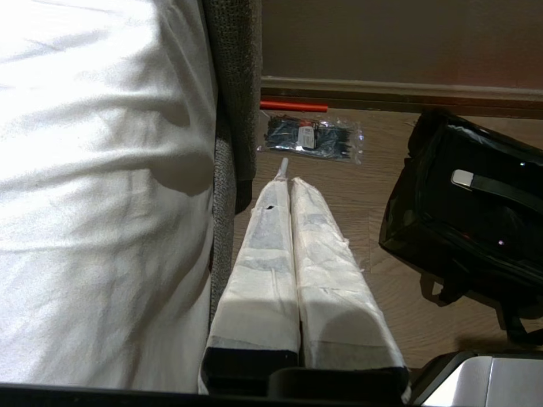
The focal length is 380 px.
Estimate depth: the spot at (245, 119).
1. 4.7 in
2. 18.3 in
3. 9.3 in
2
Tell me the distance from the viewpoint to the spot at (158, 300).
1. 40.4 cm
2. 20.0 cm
2
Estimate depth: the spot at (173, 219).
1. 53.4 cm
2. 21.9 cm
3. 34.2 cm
2
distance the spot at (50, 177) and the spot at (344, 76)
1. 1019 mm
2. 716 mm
2
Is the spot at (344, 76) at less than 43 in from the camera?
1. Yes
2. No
1
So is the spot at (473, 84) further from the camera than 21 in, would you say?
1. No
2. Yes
2
